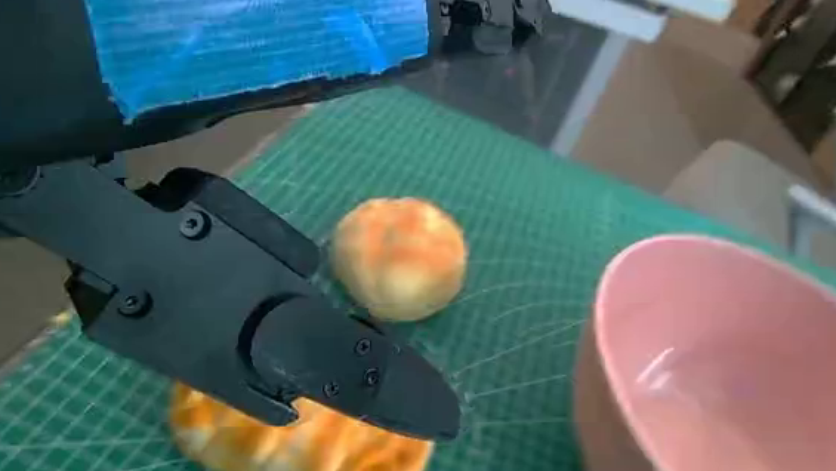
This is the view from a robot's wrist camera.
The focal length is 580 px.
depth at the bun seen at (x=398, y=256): 31 centimetres
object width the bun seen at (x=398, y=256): 8 centimetres
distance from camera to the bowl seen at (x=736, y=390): 33 centimetres
